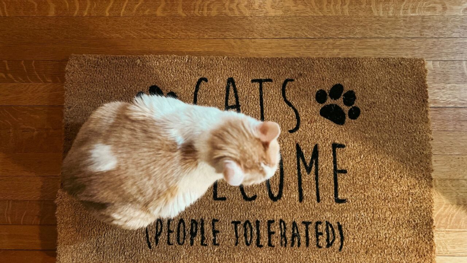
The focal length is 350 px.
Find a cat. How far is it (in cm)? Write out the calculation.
Location: (162, 157)
Endpoints: (61, 174), (276, 138)
Apparent size = sqrt((276 - 61)^2 + (174 - 138)^2) = 218 px
Real size ≈ 35.4 cm
Depth = focal length * real size / apparent size = 350 * 35.4 / 218 = 56.8 cm
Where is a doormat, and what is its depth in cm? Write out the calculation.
Location: (314, 179)
Endpoints: (65, 151), (429, 162)
Apparent size = sqrt((429 - 65)^2 + (162 - 151)^2) = 364 px
Real size ≈ 78.4 cm
Depth = focal length * real size / apparent size = 350 * 78.4 / 364 = 75.4 cm
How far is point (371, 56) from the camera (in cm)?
79.4
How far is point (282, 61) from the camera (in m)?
0.79
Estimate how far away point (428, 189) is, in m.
0.75
